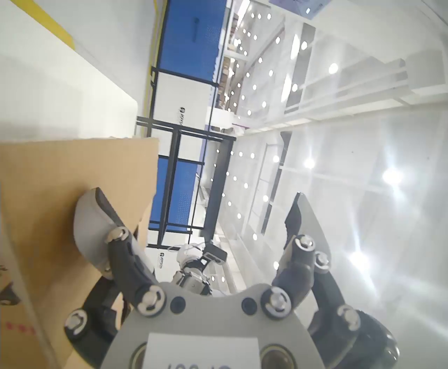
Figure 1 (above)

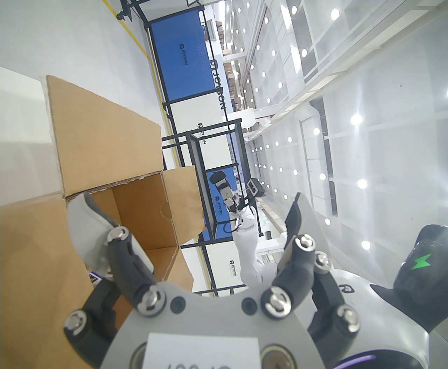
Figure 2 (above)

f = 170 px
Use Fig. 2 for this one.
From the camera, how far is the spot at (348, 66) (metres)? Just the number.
3.38
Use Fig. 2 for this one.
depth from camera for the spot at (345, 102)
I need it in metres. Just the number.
3.65
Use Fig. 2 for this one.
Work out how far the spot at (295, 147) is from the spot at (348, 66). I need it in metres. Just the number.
2.47
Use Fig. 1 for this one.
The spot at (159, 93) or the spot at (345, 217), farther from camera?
spot at (345, 217)
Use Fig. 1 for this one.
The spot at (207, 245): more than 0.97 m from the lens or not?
No
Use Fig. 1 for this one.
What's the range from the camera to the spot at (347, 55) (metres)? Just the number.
3.13
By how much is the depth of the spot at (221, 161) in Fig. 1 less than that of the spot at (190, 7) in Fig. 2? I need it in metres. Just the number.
1.53
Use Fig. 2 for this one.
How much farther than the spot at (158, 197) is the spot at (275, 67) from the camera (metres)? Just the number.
4.48
